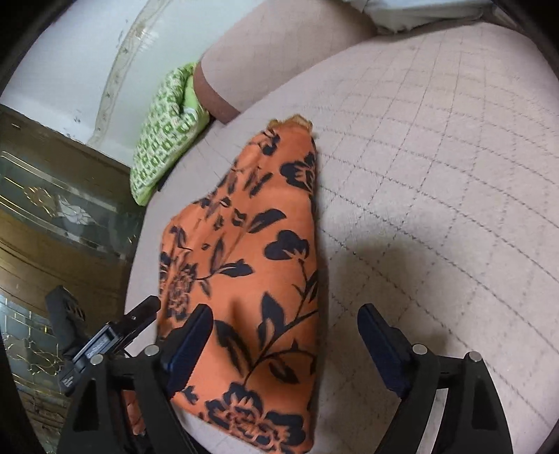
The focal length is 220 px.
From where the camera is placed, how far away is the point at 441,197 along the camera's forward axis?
0.120 m

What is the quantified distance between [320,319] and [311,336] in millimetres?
26

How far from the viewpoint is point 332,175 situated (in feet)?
0.641

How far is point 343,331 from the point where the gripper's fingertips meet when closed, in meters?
0.050

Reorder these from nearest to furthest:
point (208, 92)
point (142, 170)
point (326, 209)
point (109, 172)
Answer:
point (326, 209) → point (208, 92) → point (142, 170) → point (109, 172)

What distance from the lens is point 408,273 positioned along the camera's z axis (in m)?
0.122

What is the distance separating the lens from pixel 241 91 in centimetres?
43.3

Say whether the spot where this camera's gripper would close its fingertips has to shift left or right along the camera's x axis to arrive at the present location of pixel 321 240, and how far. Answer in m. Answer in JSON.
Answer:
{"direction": "right", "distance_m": 0.032}

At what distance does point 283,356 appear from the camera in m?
0.119

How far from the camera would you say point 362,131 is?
190 millimetres

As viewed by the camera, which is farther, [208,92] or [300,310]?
[208,92]

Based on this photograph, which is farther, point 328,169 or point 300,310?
point 328,169

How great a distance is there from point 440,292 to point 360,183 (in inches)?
4.34

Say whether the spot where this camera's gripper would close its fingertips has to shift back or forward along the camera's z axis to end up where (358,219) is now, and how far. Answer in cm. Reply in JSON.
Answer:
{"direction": "forward", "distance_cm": 3.2}

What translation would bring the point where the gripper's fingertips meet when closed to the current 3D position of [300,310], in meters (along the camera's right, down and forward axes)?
(0.011, 0.006, 0.001)

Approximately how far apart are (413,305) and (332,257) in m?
0.073

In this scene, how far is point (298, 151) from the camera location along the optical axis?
19.0 centimetres

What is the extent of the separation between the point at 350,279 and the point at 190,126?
2.011 ft

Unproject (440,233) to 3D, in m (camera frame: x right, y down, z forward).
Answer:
(0.106, -0.007, 0.114)

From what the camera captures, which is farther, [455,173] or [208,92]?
[208,92]

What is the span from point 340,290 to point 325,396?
0.082 m

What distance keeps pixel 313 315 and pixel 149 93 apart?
111.5cm

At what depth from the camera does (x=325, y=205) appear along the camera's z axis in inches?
7.38

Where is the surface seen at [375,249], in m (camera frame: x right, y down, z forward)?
(0.067, 0.004, 0.143)

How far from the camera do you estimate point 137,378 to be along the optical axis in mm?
48

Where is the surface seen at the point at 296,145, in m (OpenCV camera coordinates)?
(0.014, -0.094, 0.192)

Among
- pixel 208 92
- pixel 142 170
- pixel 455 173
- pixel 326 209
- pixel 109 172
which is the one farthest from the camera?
pixel 109 172
